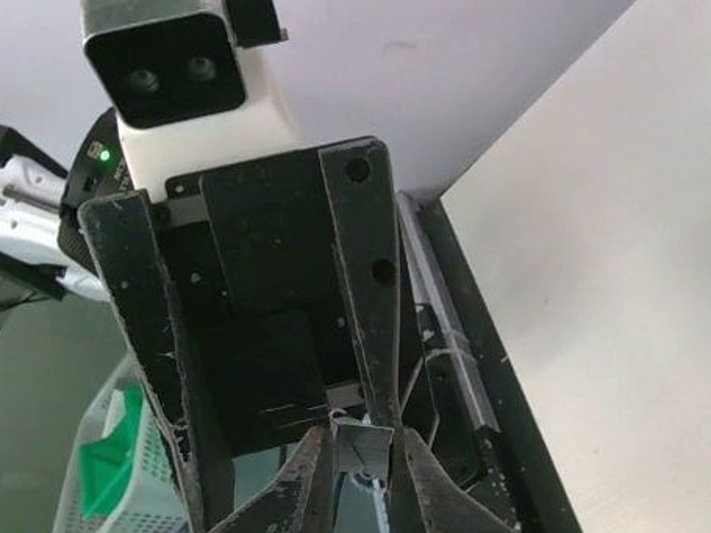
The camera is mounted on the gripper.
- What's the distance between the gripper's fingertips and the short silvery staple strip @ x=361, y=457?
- I estimate 0.004 meters.
